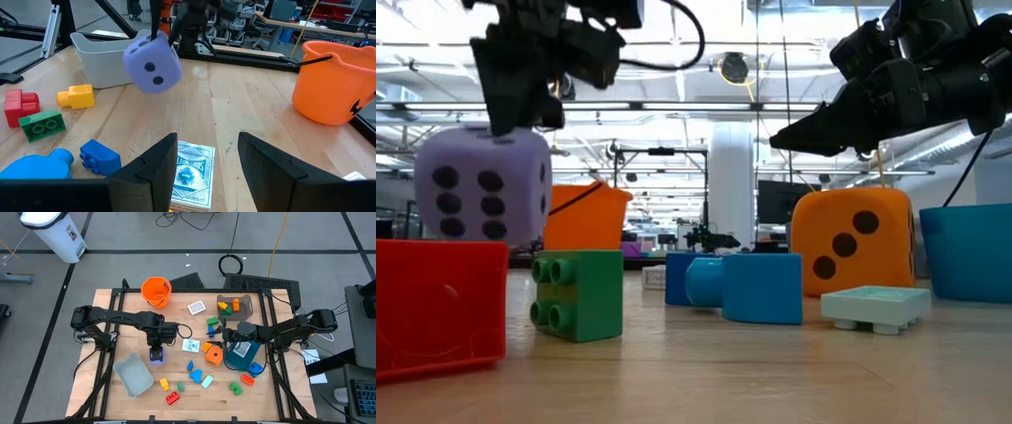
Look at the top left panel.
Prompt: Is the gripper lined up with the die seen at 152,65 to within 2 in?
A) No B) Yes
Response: A)

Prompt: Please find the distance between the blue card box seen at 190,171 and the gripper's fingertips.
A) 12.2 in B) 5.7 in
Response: B)

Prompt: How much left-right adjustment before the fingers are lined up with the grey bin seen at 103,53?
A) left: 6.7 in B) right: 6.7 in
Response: A)

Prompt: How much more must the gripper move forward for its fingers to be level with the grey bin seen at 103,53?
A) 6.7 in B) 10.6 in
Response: B)

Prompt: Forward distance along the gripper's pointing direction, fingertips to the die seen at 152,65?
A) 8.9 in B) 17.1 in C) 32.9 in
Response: A)

